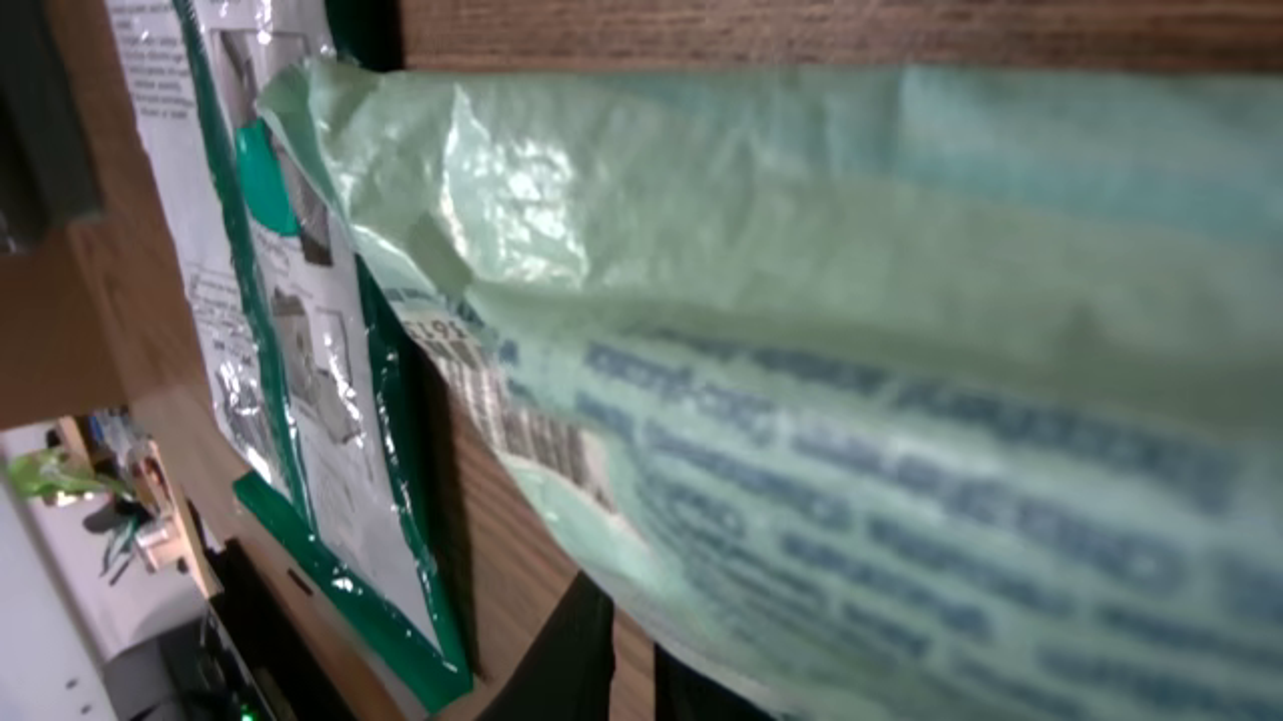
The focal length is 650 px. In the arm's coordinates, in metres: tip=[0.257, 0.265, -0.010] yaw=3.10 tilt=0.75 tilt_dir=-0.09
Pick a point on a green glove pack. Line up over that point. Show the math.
Green glove pack: at (844, 317)
Where the gripper would land: (633, 597)
Gap right in the image ≈ 0.026 m
Gap up in the image ≈ 0.049 m
Image right, in the arm's axes = (cos(yaw), sin(yaw)) = (cos(3.10), sin(3.10)) = (-0.999, 0.042)
Image up, in the arm's axes = (-sin(yaw), cos(yaw)) = (-0.042, -0.999)
Move = gap right × image right + gap up × image up = 0.026 × (-0.999, 0.042) + 0.049 × (-0.042, -0.999) = (-0.028, -0.048) m
Target = tip + move = (0.257, 0.265) + (-0.028, -0.048) = (0.229, 0.217) m
Distance to move = √((-0.028)² + (-0.048)²) = 0.056 m
Lined up to begin with (within 0.02 m)? 0.056 ≥ 0.02, so no
